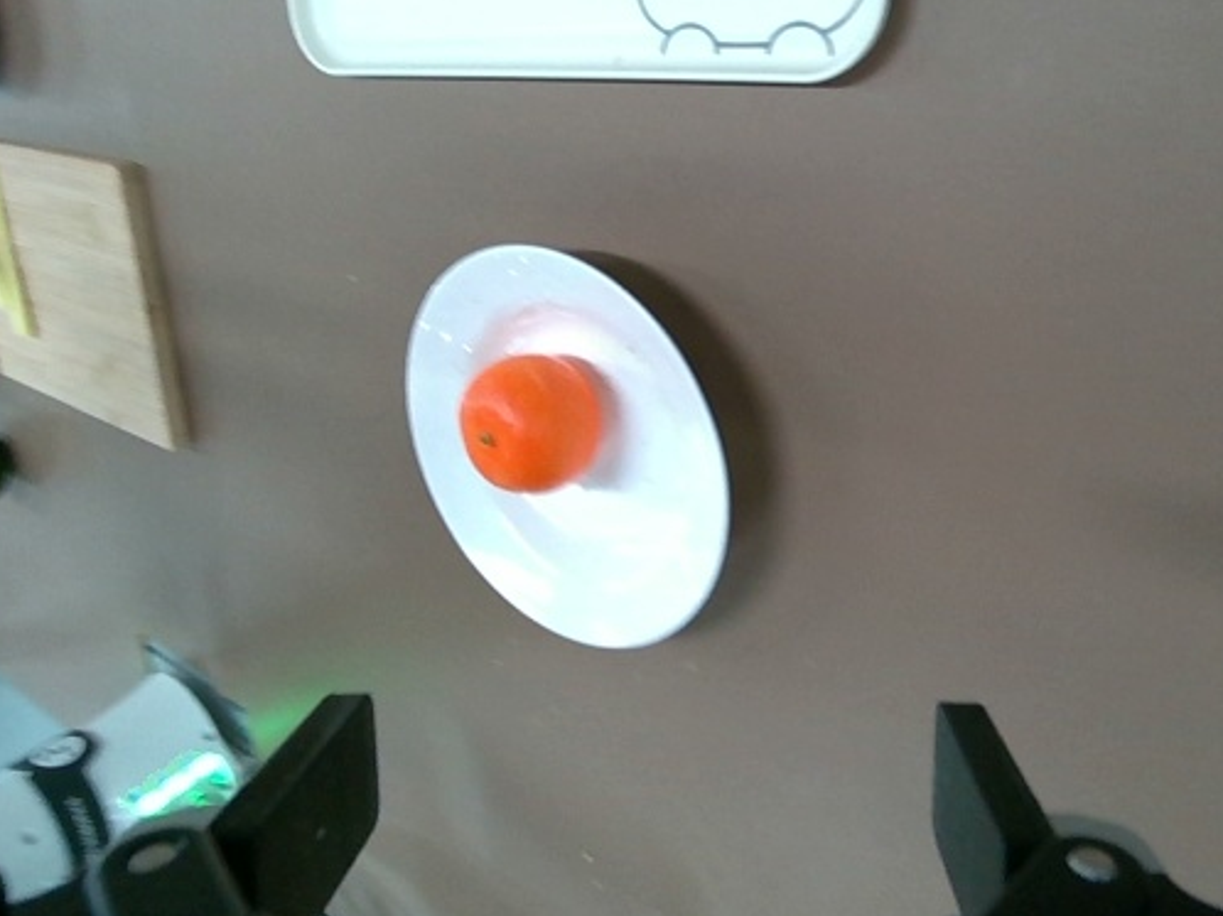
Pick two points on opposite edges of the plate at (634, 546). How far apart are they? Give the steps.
Actual size: about 22.3 cm
Edges: (472, 254), (664, 638)
Size in the image = sqrt((664 - 472)^2 + (638 - 254)^2) = 429 px
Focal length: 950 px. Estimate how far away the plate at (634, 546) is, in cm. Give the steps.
Depth = focal length * actual size / size in the image = 950 * 22.3 / 429 = 49.4 cm
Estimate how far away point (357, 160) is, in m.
0.581
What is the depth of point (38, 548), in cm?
108.9
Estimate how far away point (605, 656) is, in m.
0.585
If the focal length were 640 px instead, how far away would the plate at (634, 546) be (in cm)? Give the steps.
Depth = focal length * actual size / size in the image = 640 * 22.3 / 429 = 33.3 cm
